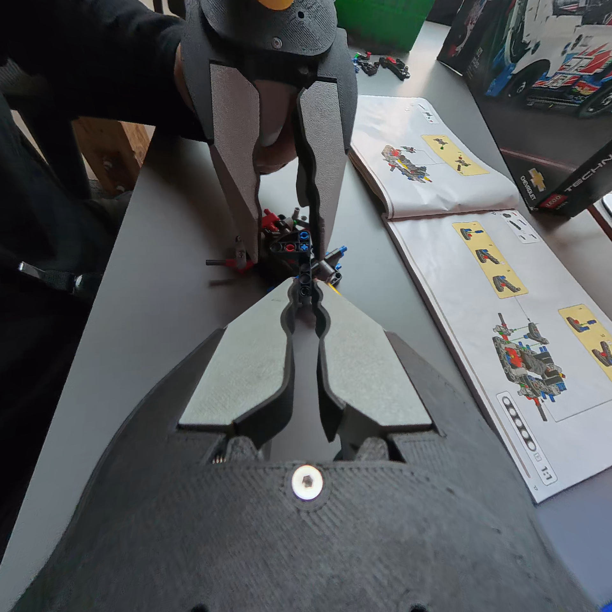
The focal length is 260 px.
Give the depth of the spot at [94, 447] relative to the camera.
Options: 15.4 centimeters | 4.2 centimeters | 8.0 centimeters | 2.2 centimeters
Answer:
15.4 centimeters
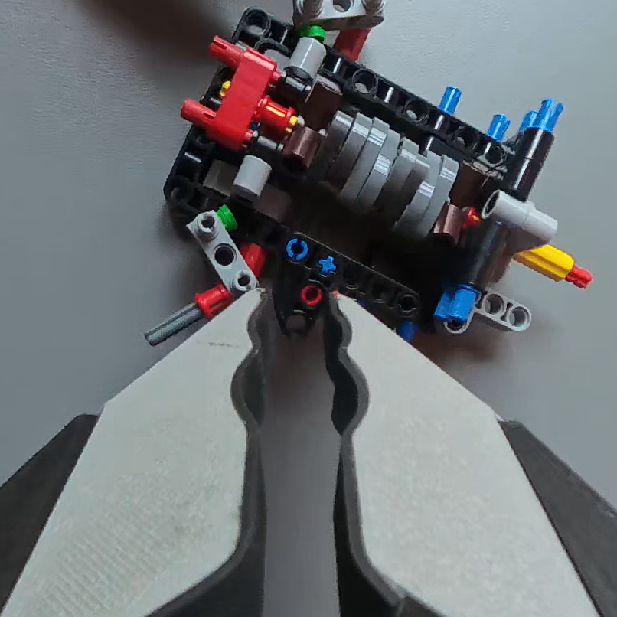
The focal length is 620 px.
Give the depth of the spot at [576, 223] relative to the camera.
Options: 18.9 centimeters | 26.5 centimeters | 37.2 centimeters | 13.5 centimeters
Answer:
18.9 centimeters
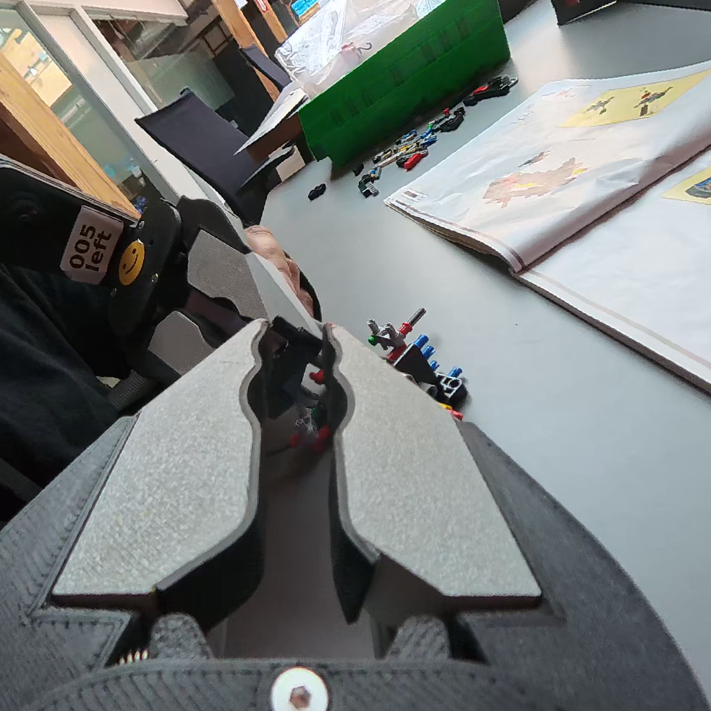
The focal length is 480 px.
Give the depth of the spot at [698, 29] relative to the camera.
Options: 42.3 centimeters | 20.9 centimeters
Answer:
42.3 centimeters
